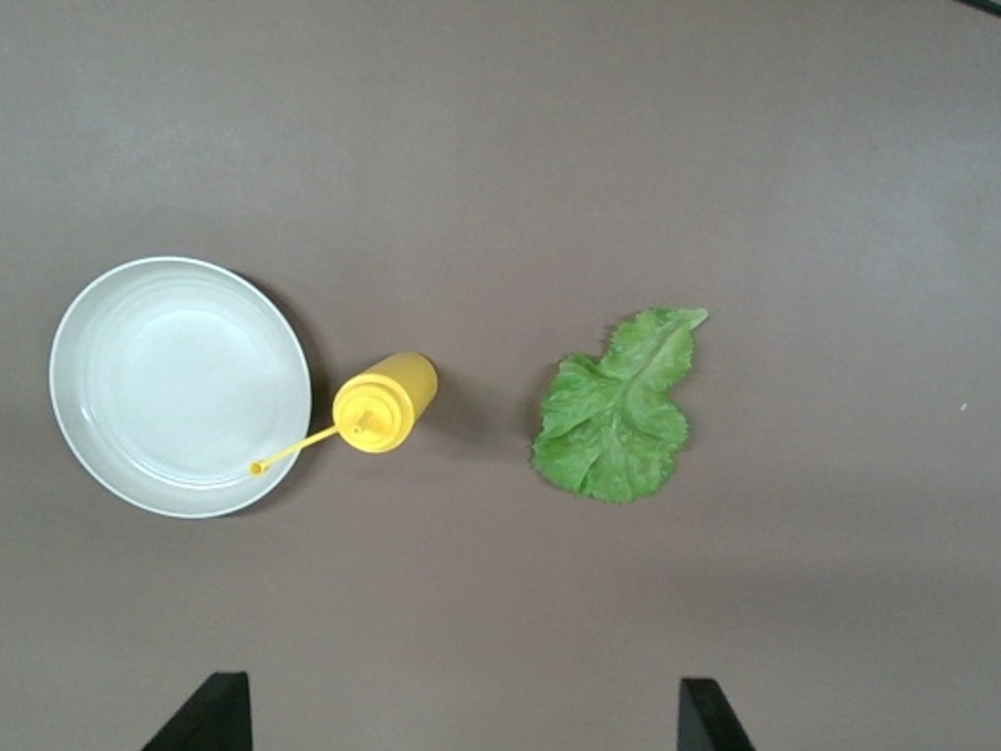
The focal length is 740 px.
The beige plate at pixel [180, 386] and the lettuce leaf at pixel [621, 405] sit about 341 mm from each other.
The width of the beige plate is 196 mm.
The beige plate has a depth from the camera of 567 mm.
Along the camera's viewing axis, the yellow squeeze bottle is 421 mm out.
